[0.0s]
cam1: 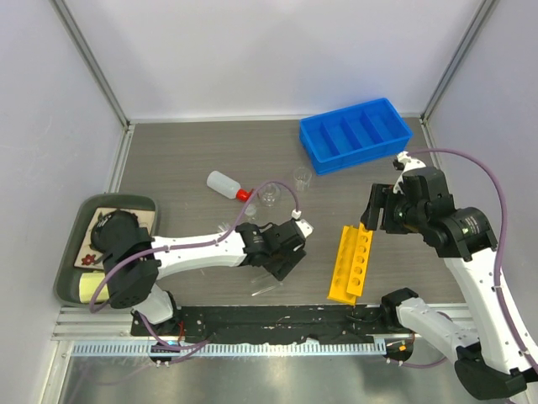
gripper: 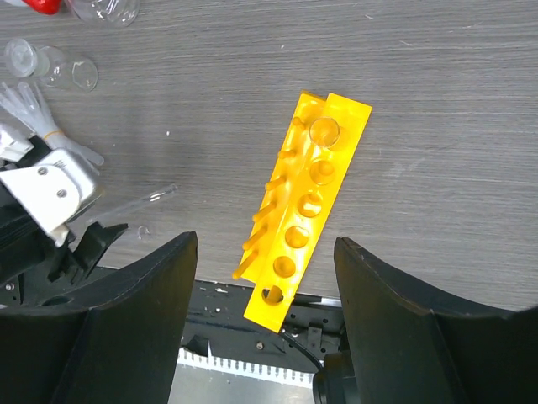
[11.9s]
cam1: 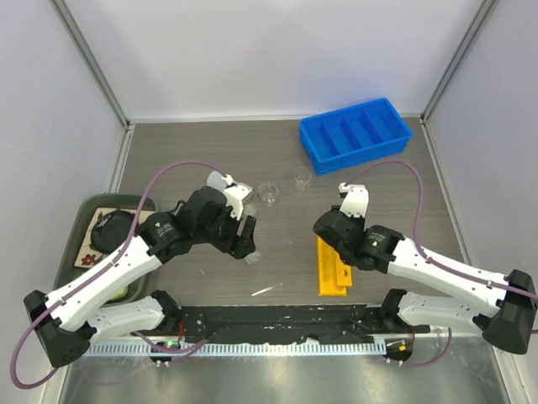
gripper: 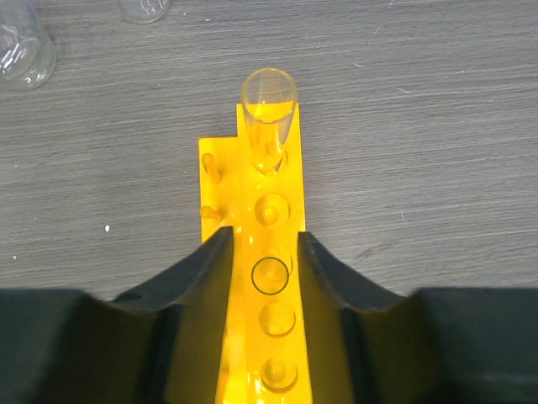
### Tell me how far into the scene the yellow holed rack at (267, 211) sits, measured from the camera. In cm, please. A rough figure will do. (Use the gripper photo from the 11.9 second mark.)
I'd say 19 centimetres.

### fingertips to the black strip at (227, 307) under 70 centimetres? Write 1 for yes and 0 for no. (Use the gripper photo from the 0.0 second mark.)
1

